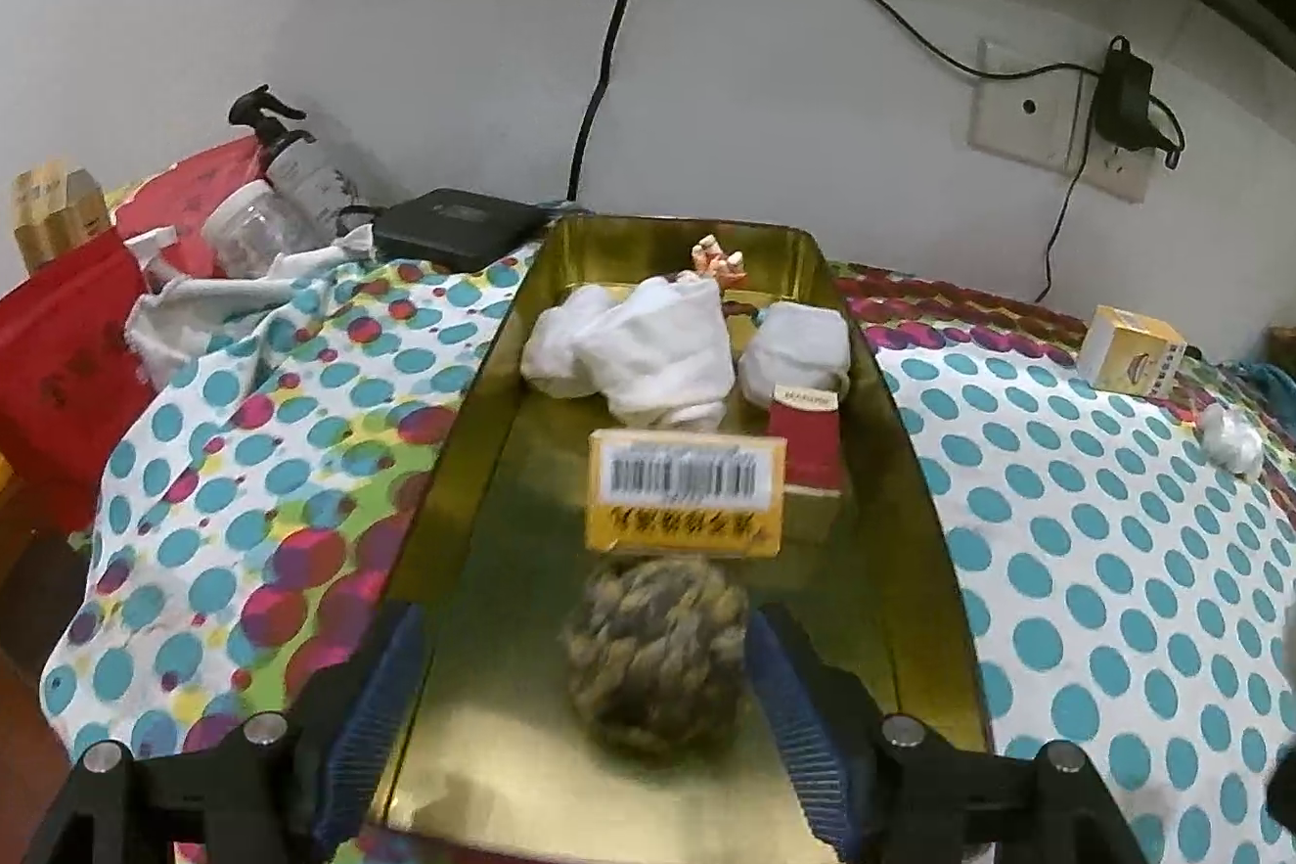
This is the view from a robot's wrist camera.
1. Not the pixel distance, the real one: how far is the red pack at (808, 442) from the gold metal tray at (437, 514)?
13.6 centimetres
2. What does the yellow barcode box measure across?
3.0 centimetres
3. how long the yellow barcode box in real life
5.0 centimetres
